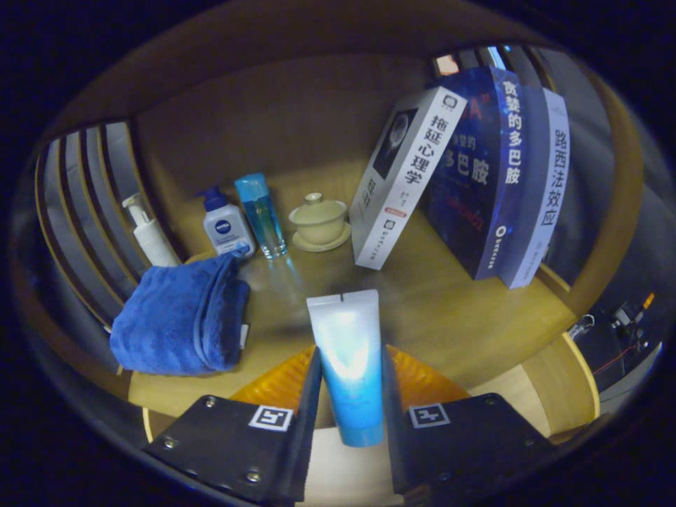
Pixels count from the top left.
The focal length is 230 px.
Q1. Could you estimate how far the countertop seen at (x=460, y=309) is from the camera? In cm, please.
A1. 19.8 centimetres, roughly.

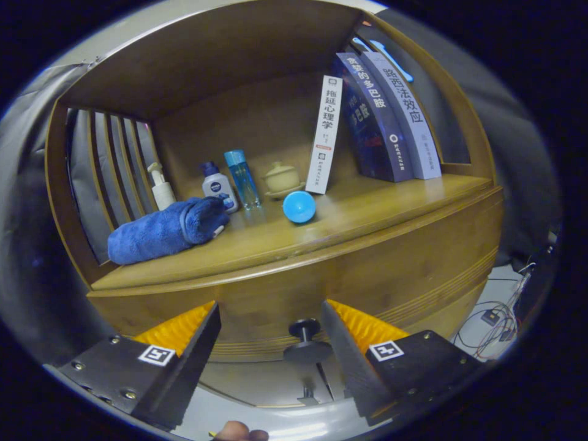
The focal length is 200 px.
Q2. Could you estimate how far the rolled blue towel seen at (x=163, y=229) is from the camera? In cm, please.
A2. 19.2 centimetres, roughly.

